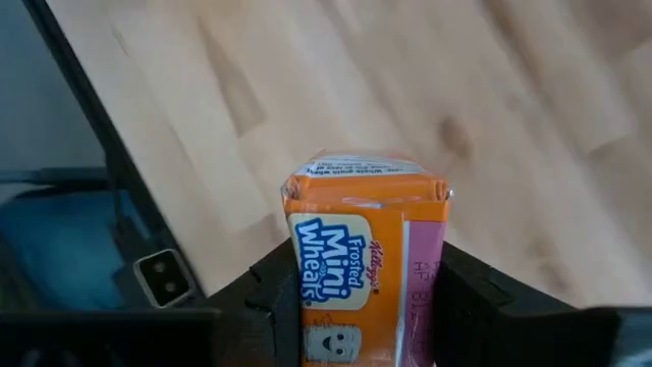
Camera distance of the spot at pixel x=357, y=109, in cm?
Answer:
26.3
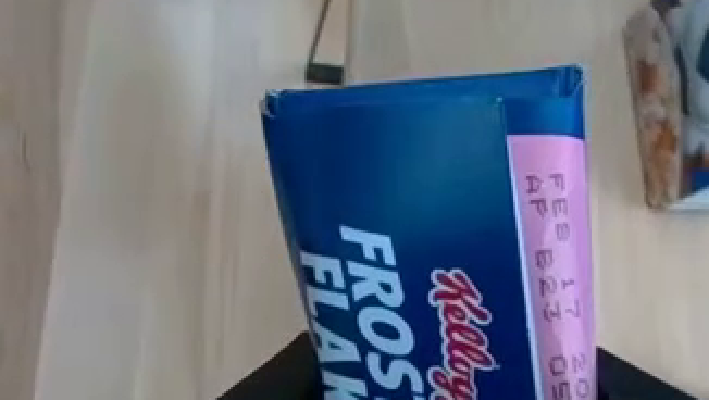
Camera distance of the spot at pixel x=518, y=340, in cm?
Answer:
7.5
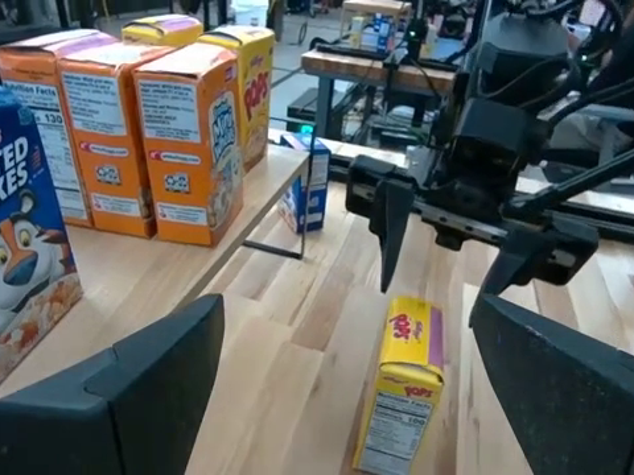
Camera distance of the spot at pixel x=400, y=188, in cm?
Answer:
31.4
